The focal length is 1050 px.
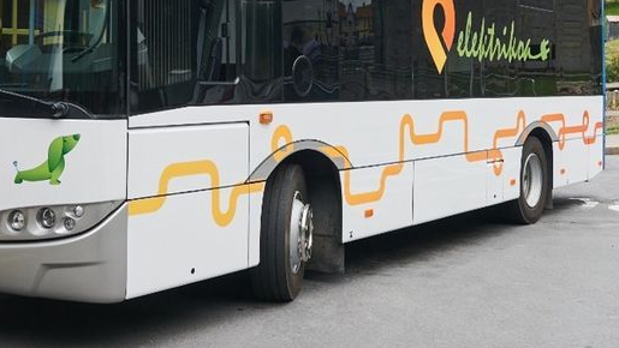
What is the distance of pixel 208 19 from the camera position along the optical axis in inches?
248

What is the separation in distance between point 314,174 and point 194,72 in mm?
1784

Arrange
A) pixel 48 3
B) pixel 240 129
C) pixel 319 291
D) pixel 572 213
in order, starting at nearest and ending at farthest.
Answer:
pixel 48 3 < pixel 240 129 < pixel 319 291 < pixel 572 213

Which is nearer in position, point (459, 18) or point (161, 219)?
point (161, 219)

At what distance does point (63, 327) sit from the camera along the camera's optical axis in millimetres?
6703

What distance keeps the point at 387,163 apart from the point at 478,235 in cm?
282

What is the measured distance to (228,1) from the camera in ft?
21.3

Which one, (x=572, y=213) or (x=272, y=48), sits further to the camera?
(x=572, y=213)

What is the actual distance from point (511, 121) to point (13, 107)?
6.12 m

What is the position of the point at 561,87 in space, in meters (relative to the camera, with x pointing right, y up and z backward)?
(2.88, 0.99, -11.91)

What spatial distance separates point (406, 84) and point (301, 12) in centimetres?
166

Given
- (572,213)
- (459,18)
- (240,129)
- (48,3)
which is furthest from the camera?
(572,213)

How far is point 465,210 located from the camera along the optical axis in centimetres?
963

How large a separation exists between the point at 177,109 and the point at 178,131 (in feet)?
0.42

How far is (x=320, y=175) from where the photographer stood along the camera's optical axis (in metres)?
7.72

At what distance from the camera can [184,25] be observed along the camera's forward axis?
20.0 feet

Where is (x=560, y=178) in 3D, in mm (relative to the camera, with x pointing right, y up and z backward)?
(2894, -46, -12113)

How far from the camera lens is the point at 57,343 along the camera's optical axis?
6298 mm

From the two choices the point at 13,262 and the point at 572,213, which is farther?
the point at 572,213

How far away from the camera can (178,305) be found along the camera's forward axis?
290 inches

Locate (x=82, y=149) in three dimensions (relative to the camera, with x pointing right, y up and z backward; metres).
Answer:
(-1.20, 0.13, -5.58)

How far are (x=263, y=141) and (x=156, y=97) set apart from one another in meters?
1.15

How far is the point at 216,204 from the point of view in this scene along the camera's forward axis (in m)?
6.47
